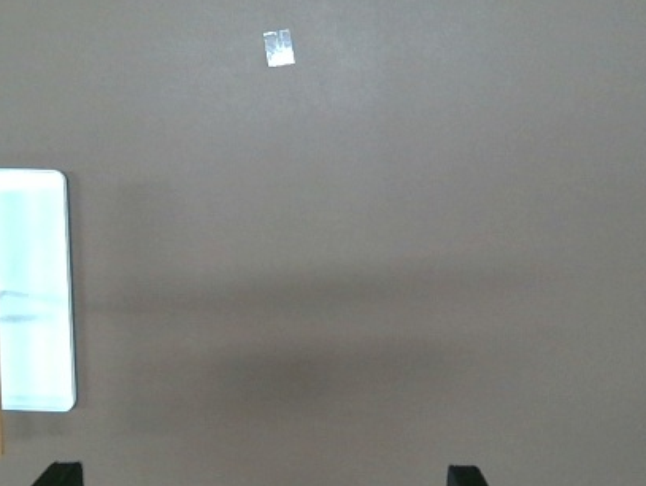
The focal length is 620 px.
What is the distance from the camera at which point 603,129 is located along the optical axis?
56.5 cm

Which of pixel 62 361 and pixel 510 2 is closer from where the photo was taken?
pixel 510 2

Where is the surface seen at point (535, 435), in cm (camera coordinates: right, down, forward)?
(21.0, 19.0, 60.9)

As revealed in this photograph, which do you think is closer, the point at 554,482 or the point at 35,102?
the point at 35,102

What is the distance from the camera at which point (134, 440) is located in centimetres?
61.0

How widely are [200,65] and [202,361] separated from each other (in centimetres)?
27.9

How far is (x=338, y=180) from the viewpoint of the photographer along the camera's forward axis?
1.875 feet

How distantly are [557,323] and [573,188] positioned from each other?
0.129 meters

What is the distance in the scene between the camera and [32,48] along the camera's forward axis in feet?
1.812

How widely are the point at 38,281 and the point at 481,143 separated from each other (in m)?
0.435

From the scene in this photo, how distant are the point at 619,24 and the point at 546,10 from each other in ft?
0.219

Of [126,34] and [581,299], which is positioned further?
[581,299]

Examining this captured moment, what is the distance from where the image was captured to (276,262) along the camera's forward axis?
0.583 meters

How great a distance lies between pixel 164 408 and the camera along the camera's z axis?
60.4 cm

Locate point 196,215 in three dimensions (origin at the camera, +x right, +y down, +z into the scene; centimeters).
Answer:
(-11.9, -2.6, 57.6)

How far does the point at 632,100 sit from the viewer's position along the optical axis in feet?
1.843

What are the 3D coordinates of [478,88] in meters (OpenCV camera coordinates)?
(0.140, -0.140, 0.559)

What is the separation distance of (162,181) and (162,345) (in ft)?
0.520

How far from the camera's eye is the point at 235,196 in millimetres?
573

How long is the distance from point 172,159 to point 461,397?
1.178 ft

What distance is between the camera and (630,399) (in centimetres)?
60.4
